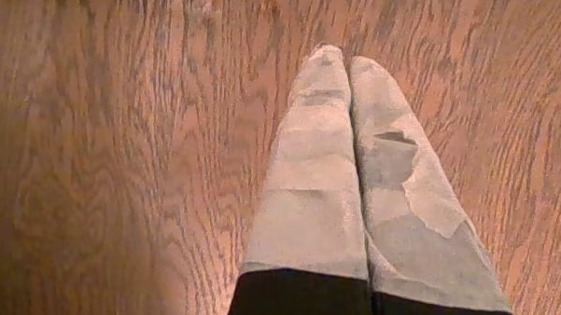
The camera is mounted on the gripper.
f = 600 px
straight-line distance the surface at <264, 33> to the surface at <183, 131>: 11.5 cm
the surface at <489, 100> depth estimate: 53.7 cm
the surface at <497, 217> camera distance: 57.4 cm
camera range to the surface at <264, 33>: 51.7 cm
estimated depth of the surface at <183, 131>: 54.2 cm
